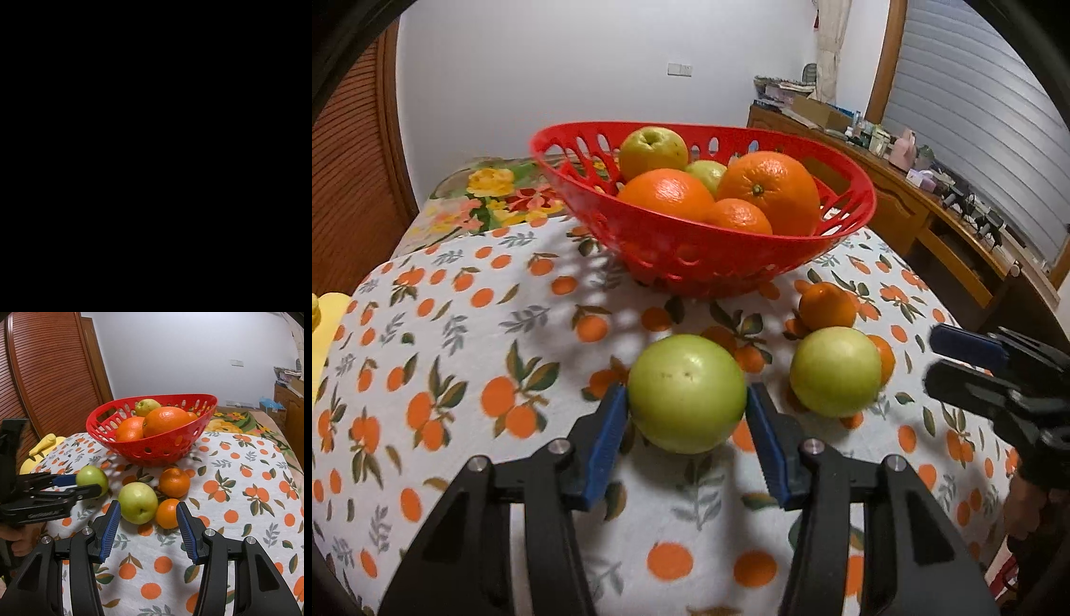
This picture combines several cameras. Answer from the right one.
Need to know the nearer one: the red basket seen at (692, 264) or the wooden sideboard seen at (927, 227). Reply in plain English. It looks like the red basket is nearer.
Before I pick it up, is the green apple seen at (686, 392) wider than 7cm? No
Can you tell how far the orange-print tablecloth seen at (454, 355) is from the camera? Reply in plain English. Somewhere near 14.8cm.
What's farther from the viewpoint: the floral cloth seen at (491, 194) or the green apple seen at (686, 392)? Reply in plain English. The floral cloth, it's more distant.
